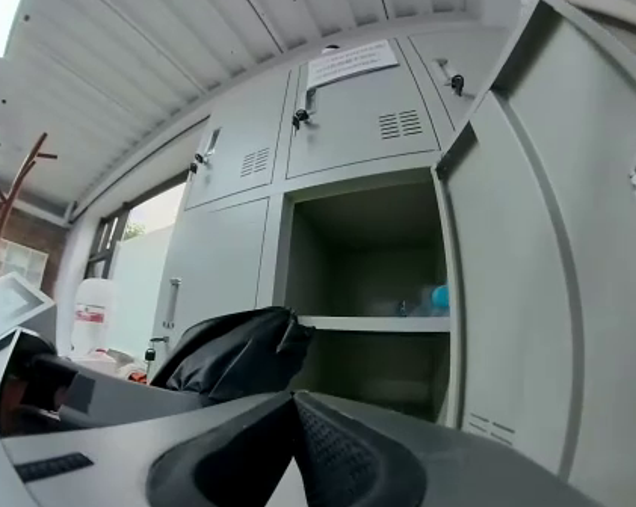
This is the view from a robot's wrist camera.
farther item, the spot at pixel x=101, y=269 vs the umbrella seen at x=234, y=350	spot at pixel x=101, y=269
the umbrella seen at x=234, y=350 ↔ the spot at pixel x=101, y=269 distance (centimeters)	366.3
further back: the spot at pixel x=481, y=264 or the spot at pixel x=404, y=207	spot at pixel x=404, y=207
